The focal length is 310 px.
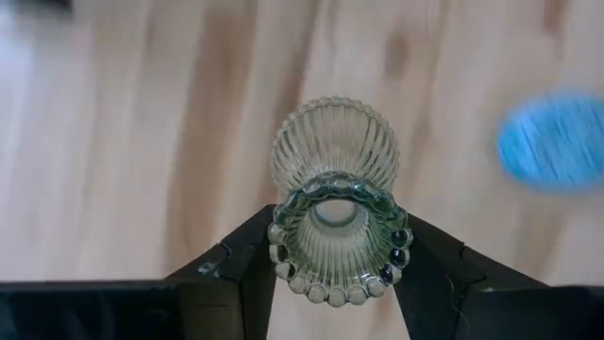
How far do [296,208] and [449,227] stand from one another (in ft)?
0.52

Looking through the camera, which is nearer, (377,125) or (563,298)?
(563,298)

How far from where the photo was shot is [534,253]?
0.653 ft

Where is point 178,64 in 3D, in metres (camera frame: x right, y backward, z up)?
(-0.087, -0.212, 0.076)

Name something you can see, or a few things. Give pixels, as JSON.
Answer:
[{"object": "clear ribbed candle holder", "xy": [336, 204]}]

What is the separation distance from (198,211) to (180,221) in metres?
0.01

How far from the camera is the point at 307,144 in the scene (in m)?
0.09

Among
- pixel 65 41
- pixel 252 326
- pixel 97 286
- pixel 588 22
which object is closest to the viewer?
pixel 97 286

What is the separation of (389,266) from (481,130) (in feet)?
0.52

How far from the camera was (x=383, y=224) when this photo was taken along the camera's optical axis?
83 mm

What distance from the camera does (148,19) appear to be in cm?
21.3

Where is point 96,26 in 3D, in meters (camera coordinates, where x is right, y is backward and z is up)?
(-0.148, -0.215, 0.105)

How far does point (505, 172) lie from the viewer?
0.20m

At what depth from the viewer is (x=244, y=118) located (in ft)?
0.69

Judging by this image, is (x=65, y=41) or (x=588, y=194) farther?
(x=65, y=41)

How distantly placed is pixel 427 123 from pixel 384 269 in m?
0.14

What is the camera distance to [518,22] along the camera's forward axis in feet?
0.65

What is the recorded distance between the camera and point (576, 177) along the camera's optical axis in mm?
169
